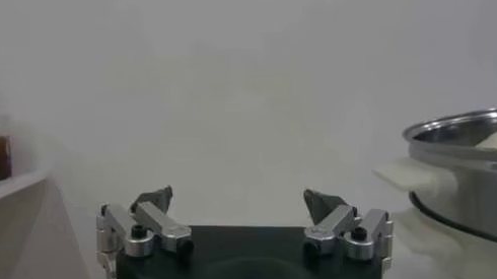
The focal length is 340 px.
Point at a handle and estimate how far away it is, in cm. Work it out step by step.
Location: (411, 176)
Opposite edges: (382, 167), (456, 189)
Apparent size = √((456 - 382)² + (189 - 167)²) = 77 px
True size ≈ 7.1 cm
Distance = focal length · true size / apparent size = 340 · 7.1 / 77 = 31.4 cm
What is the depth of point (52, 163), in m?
0.69
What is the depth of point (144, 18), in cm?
66.6
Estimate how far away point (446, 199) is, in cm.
28.8
